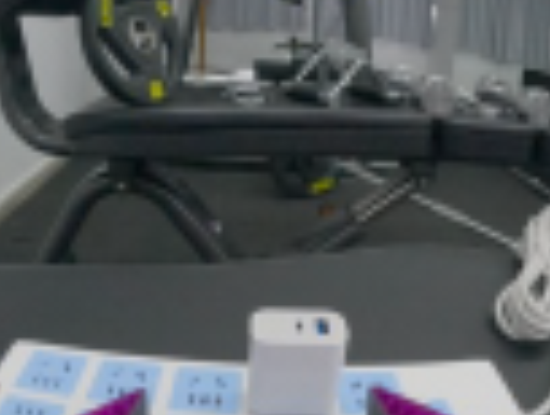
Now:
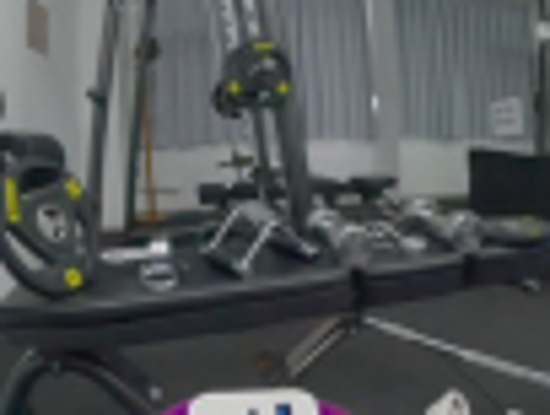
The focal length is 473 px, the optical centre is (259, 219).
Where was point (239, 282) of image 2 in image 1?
[326, 108]
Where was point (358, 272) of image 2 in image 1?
[439, 120]
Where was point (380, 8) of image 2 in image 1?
out of view
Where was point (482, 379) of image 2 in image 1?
hidden
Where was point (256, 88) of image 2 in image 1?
out of view
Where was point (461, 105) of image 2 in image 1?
[518, 30]
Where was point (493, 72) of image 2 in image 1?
out of view
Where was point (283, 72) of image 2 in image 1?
out of view
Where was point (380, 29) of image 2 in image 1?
out of view
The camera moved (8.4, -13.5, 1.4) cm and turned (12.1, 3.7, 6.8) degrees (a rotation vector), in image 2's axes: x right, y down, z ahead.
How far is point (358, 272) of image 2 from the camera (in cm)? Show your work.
Same point in image 1: (439, 120)
Lens distortion: too large to triangulate
Estimated depth: about 84.5 cm
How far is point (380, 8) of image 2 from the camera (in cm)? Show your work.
Same point in image 1: out of view, so can't triangulate
Estimated depth: about 433.8 cm
